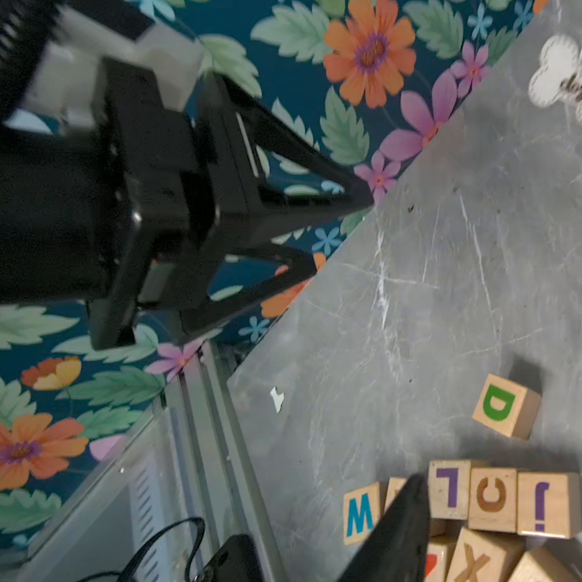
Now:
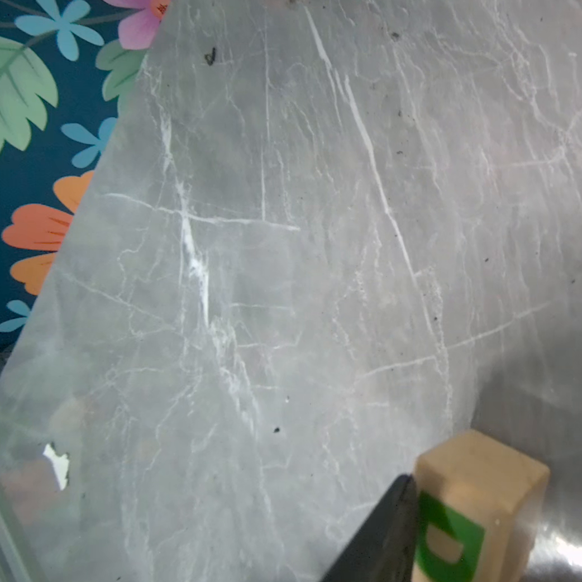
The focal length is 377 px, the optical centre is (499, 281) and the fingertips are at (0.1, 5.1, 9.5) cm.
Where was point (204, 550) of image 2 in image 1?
[356, 443]
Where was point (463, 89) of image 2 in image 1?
[524, 236]
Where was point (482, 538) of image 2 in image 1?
[514, 399]
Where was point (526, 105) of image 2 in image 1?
[550, 245]
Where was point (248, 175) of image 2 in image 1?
[419, 262]
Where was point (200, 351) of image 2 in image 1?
[376, 342]
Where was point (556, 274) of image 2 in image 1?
[553, 314]
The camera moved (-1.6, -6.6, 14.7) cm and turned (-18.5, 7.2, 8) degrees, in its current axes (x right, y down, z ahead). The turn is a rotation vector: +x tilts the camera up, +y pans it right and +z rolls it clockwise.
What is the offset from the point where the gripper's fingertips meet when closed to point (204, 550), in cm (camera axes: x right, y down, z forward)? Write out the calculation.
Match in image 1: (356, 443)
Lens distortion: small
Corrected for the turn = (356, 443) rotated by (18.5, -7.2, -8) degrees = (330, 337)
Parallax in y = 337 − 550 = -213 px
Pixels from centre = 337 − 281 = 56 px
Depth = (focal length × move down − pixels from centre × move ahead) ÷ parallax = (377 × (-6.6) − 56 × 14.7) ÷ (-213) = (-2488.2 − 823.2) ÷ (-213) = -3311.4 ÷ (-213) = 15.5 cm
Right of the camera ≈ -12.2 cm
Down from the camera ≈ 10.4 cm
From the fingertips = (right, down, depth) − fingertips = (-12.2, 10.4, 15.5) − (0.1, 5.1, 9.5) = (-12.3, 5.3, 6.0) cm
Would the fingertips close on that exact spot? no
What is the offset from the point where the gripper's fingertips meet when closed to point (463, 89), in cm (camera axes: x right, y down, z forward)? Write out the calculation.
Match in image 1: (524, 236)
Lens distortion: small, but non-square pixels can throw off triangulation
Depth ≈ 13.1 cm
Right of the camera ≈ -1.3 cm
Down from the camera ≈ -6.3 cm
From the fingertips = (right, down, depth) − fingertips = (-1.3, -6.3, 13.1) − (0.1, 5.1, 9.5) = (-1.4, -11.4, 3.6) cm
Would the fingertips close on that exact spot? no
